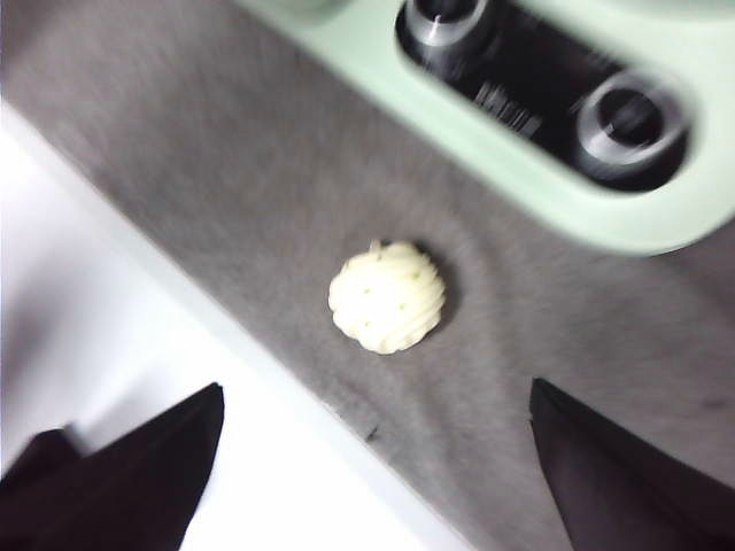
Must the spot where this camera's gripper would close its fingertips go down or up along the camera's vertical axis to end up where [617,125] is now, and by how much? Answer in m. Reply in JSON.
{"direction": "up", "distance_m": 0.083}

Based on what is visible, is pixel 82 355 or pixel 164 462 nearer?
pixel 164 462

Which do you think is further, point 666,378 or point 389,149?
point 389,149

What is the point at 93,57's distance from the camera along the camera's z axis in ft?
1.12

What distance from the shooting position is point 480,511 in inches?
9.96

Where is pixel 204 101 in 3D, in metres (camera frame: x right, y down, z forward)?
(-0.104, -0.105, 0.316)

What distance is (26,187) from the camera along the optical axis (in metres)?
0.35

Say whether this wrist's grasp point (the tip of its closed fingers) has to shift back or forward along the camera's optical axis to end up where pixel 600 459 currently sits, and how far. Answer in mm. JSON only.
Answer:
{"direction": "back", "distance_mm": 33}

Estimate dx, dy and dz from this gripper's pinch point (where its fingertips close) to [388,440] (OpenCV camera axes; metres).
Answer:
(0.005, 0.057, 0.146)

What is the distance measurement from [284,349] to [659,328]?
0.19m

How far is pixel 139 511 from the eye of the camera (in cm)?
8.7

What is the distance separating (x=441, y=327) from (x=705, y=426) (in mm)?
126

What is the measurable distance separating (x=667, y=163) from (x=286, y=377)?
209mm

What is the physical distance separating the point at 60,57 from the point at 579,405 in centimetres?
39.1

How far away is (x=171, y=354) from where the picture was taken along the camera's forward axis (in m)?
0.31

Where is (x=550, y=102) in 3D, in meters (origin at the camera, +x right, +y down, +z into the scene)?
(0.070, -0.069, 0.210)

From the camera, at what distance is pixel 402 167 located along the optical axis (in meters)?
0.28

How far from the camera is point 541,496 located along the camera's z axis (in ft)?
0.81

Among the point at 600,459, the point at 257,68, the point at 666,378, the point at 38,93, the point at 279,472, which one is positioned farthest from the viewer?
the point at 38,93

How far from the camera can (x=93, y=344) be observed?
321 millimetres

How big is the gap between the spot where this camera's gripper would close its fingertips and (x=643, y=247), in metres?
0.13

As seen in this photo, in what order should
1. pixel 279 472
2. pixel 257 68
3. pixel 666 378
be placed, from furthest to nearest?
pixel 257 68, pixel 279 472, pixel 666 378

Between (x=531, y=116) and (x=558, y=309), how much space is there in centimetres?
9.5

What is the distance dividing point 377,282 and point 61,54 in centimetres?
27.6

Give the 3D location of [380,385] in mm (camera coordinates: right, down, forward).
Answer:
(2, 59, 274)

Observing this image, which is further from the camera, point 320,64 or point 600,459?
point 320,64

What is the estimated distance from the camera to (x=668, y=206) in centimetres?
19.6
